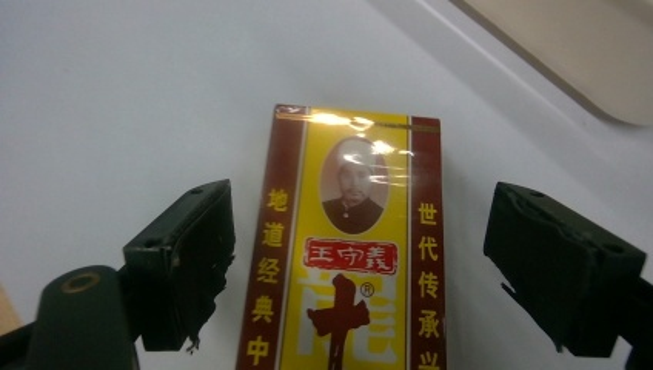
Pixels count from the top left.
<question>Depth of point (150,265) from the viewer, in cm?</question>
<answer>6.2 cm.</answer>
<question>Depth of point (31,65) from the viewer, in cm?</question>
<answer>14.7 cm.</answer>
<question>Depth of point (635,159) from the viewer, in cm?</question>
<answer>14.1 cm.</answer>
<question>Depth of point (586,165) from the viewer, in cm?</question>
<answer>13.9 cm.</answer>
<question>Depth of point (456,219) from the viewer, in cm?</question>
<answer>13.0 cm.</answer>
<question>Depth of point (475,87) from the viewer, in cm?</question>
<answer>15.0 cm.</answer>
